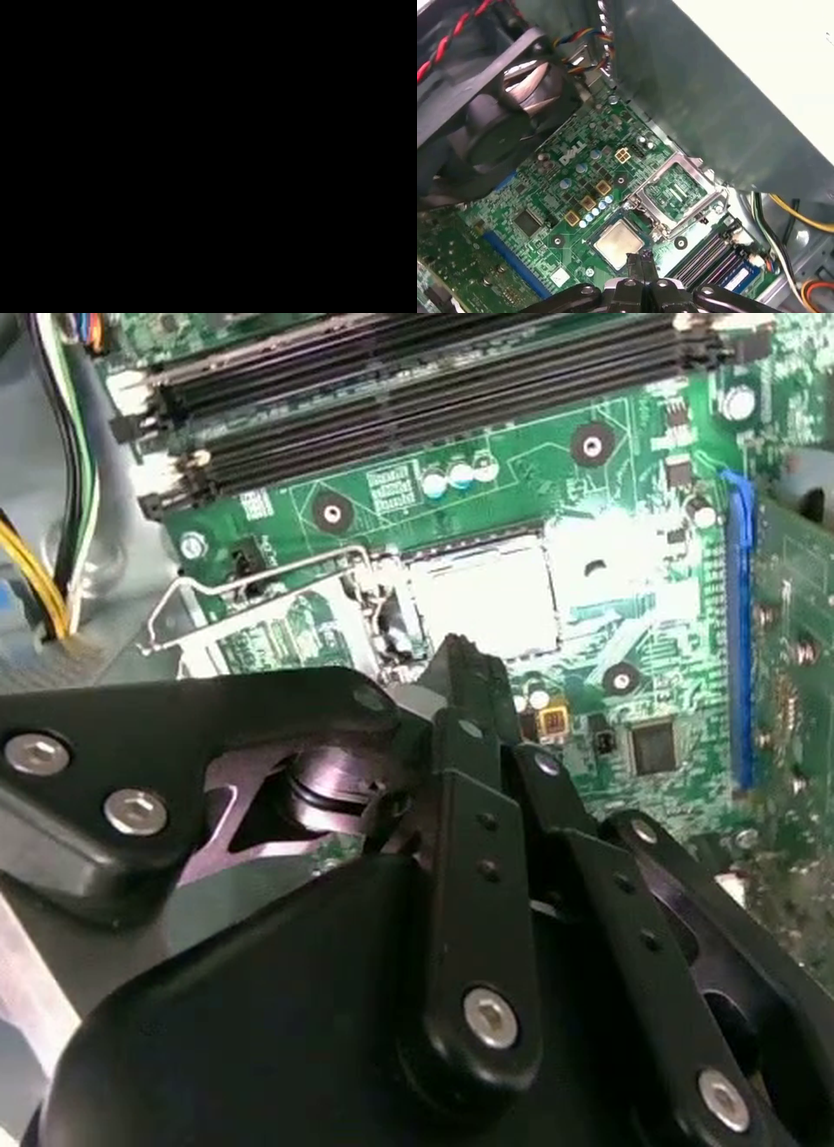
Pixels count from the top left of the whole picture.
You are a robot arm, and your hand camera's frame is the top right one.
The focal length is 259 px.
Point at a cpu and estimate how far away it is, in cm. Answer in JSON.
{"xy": [618, 242], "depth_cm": 21.6}
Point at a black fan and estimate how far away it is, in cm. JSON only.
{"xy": [495, 124], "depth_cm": 11.2}
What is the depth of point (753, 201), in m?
0.216
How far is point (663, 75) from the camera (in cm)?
13.9
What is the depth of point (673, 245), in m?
0.222
